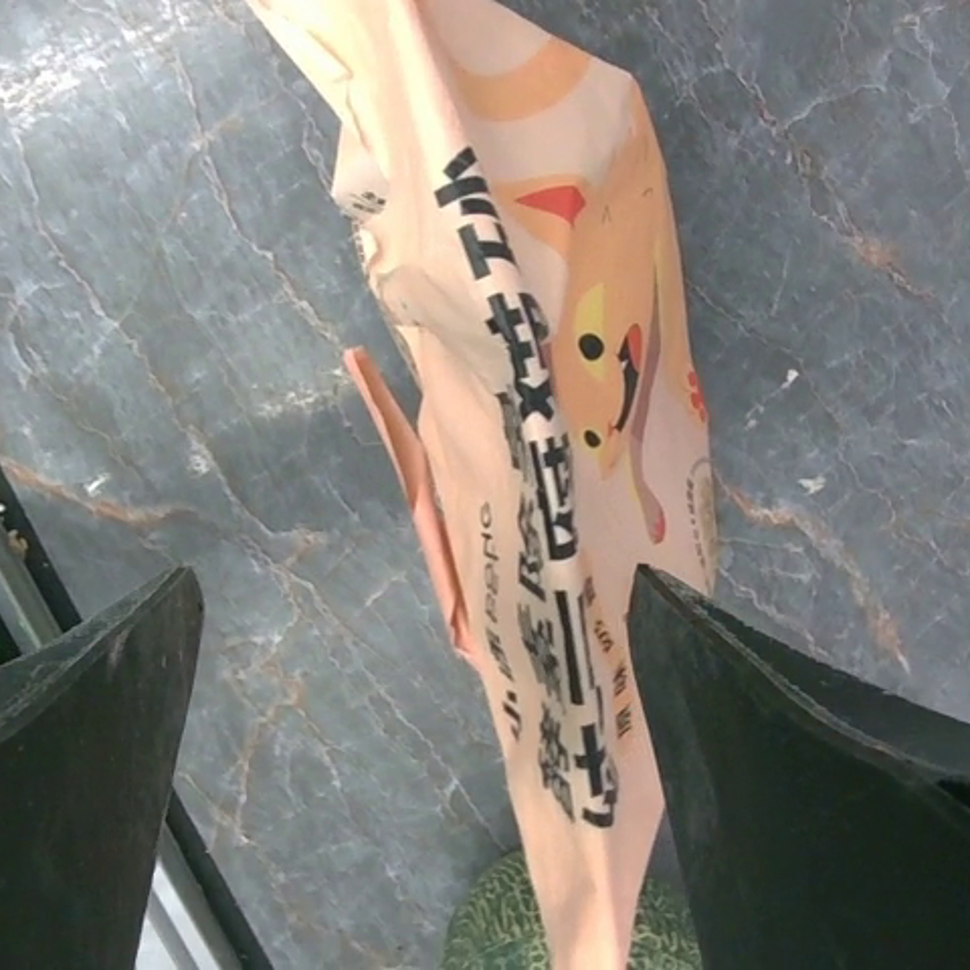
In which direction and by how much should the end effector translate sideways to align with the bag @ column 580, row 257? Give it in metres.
Probably 0.043 metres to the right.
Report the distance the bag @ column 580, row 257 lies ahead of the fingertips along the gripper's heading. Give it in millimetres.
About 104 millimetres, forward only.
